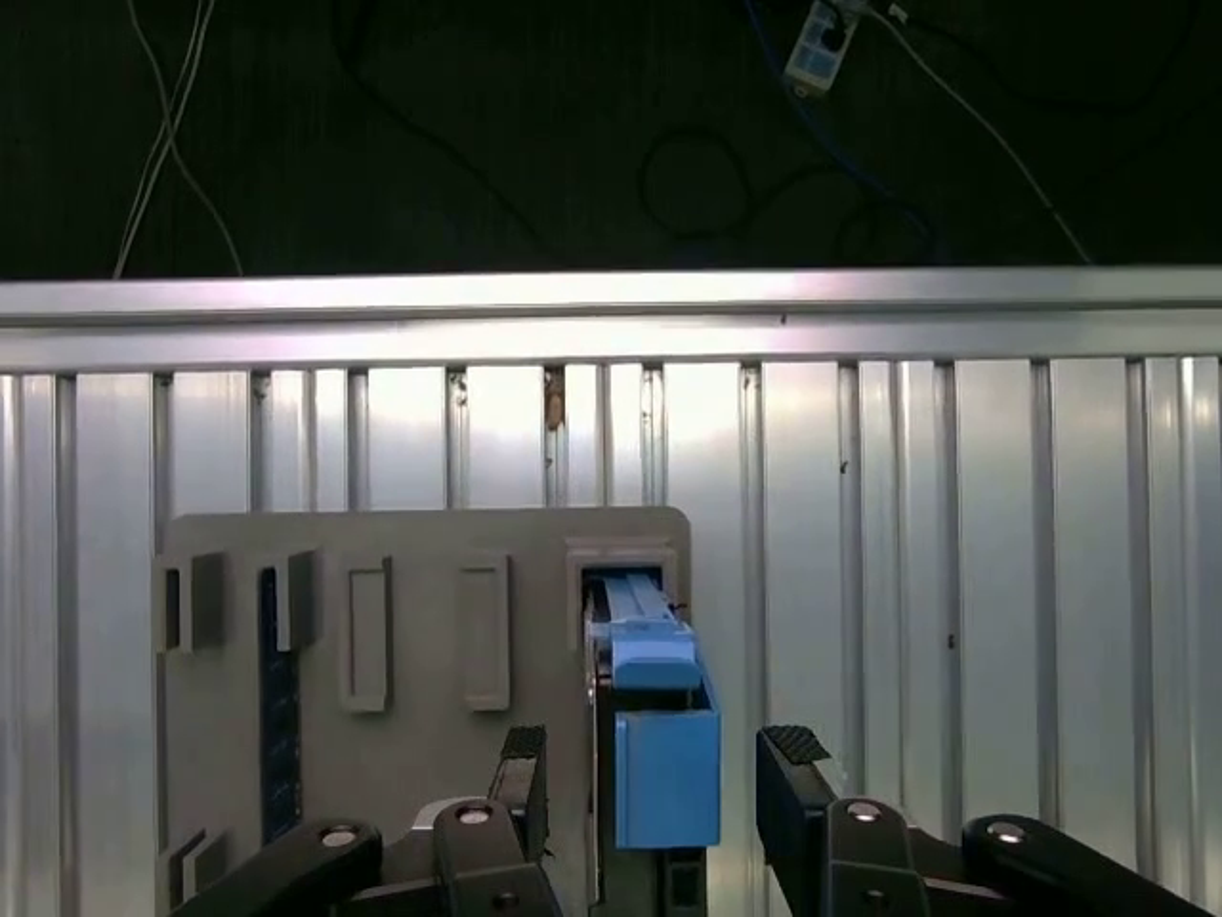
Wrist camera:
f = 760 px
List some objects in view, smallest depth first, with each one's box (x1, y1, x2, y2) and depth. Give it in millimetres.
- blue plastic block: [615, 711, 720, 850]; 146 mm
- blue plastic block: [603, 575, 701, 690]; 146 mm
- gray plastic board: [153, 508, 689, 913]; 294 mm
- white power strip: [785, 0, 859, 97]; 1129 mm

